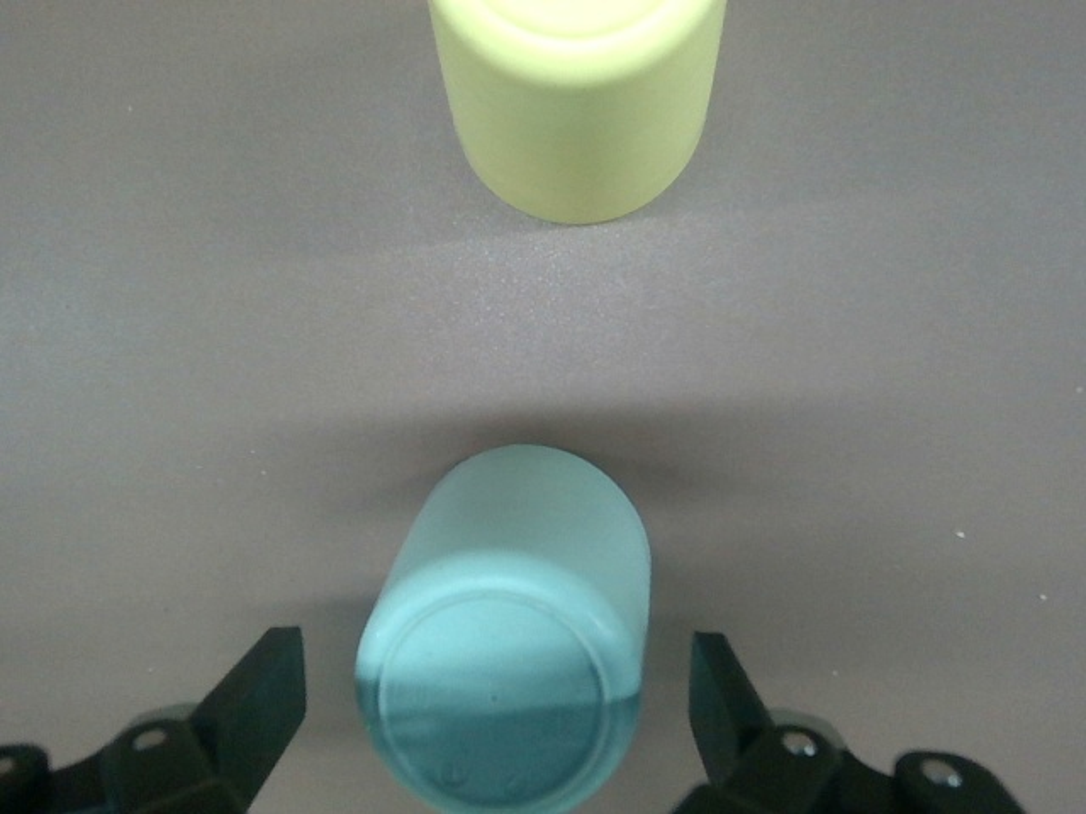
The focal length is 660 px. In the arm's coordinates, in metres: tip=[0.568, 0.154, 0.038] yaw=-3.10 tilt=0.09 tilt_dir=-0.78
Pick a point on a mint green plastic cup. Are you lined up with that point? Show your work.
Mint green plastic cup: at (504, 636)
Spot straight below the gripper: (504, 648)
Offset right in the picture ≈ 0.006 m
Offset up in the picture ≈ 0.020 m
Picture right, in the arm's axes = (cos(yaw), sin(yaw)) = (cos(-3.10), sin(-3.10)) = (-0.999, -0.042)
Picture up, in the arm's axes = (-sin(yaw), cos(yaw)) = (0.042, -0.999)
Move = offset right × picture right + offset up × picture up = 0.006 × (-0.999, -0.042) + 0.020 × (0.042, -0.999) = (-0.005, -0.020) m
New position = tip + move = (0.568, 0.154) + (-0.005, -0.020) = (0.563, 0.134) m
Distance to move = √((-0.005)² + (-0.020)²) = 0.021 m
Lined up (within 0.02 m)? 0.021 ≥ 0.02, so no
